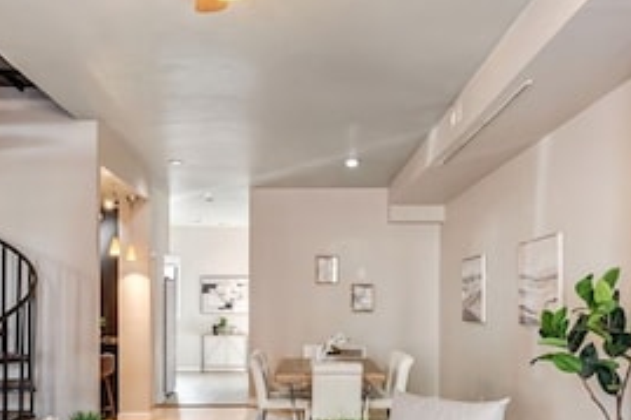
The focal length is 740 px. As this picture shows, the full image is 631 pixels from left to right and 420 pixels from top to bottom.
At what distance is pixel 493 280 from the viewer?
6.71 metres

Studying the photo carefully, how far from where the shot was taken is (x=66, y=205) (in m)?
5.74

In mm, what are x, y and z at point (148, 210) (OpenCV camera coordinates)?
(-1901, 24, 8475)

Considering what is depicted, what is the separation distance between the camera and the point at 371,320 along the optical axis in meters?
8.92

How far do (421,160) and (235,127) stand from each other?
1.73m

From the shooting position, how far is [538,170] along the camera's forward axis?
18.6ft

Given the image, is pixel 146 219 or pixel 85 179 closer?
pixel 85 179

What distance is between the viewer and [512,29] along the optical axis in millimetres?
3927

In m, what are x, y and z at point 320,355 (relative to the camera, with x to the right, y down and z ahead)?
(0.05, 1.59, 7.93)

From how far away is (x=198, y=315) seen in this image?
1388cm

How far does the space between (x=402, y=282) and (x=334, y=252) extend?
2.96 ft

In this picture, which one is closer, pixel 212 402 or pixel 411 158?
pixel 411 158

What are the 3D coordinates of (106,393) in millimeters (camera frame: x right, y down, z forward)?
(-2322, 2037, 7988)

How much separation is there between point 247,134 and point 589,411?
3468mm

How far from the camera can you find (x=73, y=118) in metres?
5.85

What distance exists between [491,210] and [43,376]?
412 centimetres

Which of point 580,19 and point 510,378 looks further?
point 510,378

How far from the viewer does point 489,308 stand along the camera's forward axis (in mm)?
6837

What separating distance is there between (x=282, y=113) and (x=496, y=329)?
273 centimetres

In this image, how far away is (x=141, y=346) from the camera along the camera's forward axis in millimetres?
8040

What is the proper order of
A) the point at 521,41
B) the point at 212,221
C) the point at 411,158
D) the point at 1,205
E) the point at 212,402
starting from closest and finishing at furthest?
the point at 521,41 < the point at 1,205 < the point at 411,158 < the point at 212,402 < the point at 212,221

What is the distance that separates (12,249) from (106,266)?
3.36m

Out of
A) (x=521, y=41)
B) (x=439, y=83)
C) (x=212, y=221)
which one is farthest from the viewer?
(x=212, y=221)
